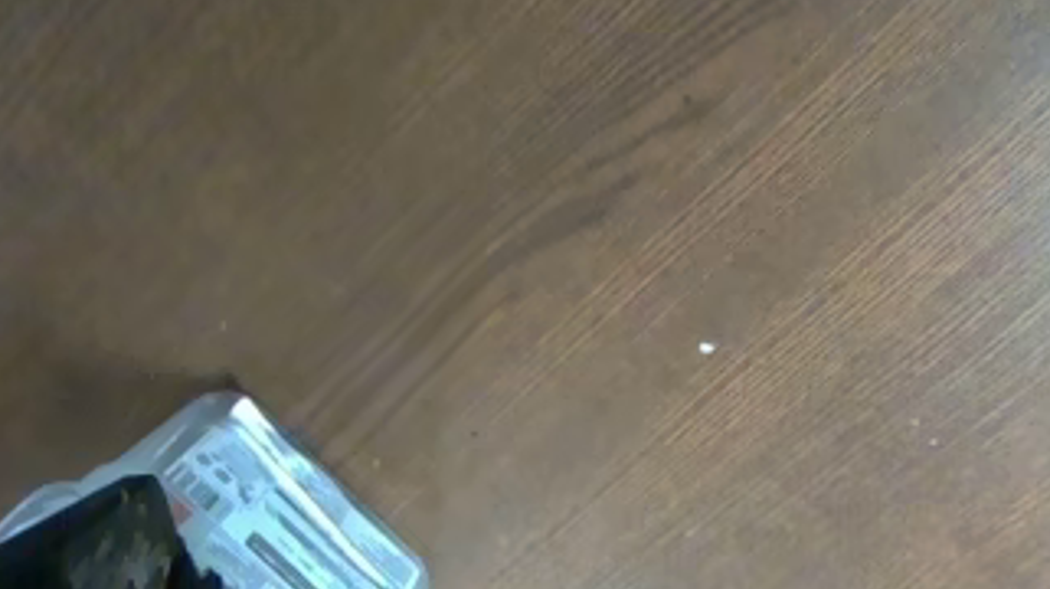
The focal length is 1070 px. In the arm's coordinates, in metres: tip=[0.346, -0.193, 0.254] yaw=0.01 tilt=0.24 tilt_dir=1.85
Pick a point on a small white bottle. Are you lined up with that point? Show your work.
Small white bottle: at (322, 574)
Where the gripper would land: (744, 98)
Gap right in the image ≈ -0.141 m
Gap up in the image ≈ -0.161 m
Image right, in the arm's axes = (cos(yaw), sin(yaw)) = (cos(0.01), sin(0.01)) = (1.000, 0.010)
Image up, in the arm's axes = (-sin(yaw), cos(yaw)) = (-0.010, 1.000)
Move = gap right × image right + gap up × image up = -0.141 × (1.000, 0.010) + (-0.161) × (-0.010, 1.000) = (-0.139, -0.162) m
New position = tip + move = (0.346, -0.193) + (-0.139, -0.162) = (0.207, -0.355) m
Length of the move = √((-0.139)² + (-0.162)²) = 0.213 m
Lined up (within 0.02 m)? 0.213 ≥ 0.02, so no
